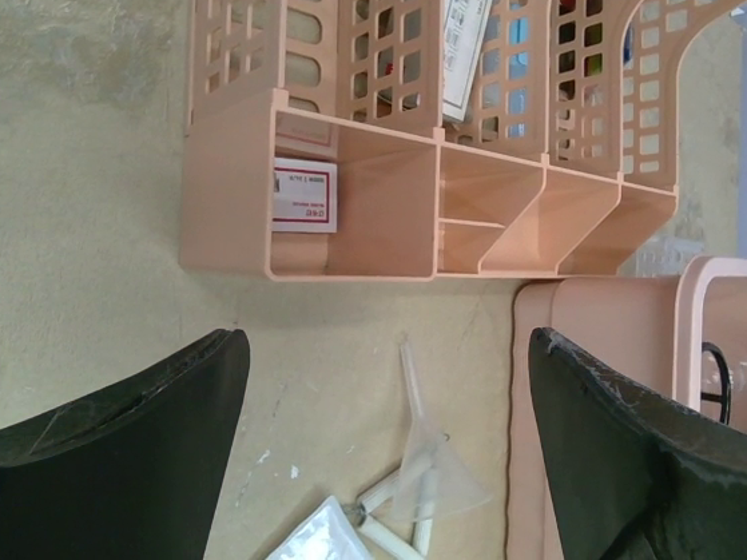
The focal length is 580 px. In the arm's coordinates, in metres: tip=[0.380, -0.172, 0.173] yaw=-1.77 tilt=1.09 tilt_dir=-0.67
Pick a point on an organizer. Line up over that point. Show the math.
Organizer: pixel (527, 191)
Where the gripper would land: (173, 316)
Error right in the picture: about 0.159 m
Error up in the picture: about 0.068 m
Picture right, in the arm's axes = (cos(yaw), sin(yaw)) = (cos(-1.77), sin(-1.77)) = (-0.198, -0.980)
Picture up, in the arm's axes = (-sin(yaw), cos(yaw)) = (0.980, -0.198)
Move = error right * picture right + error up * picture up = 0.159 * (-0.198, -0.980) + 0.068 * (0.980, -0.198) = (0.035, -0.169) m
Goal = tip + move = (0.380, -0.172) + (0.035, -0.169) = (0.415, -0.341) m
Distance to move = sqrt(0.035^2 + (-0.169)^2) = 0.173 m
Lined up already (within 0.02 m)? 0.173 >= 0.02, so no
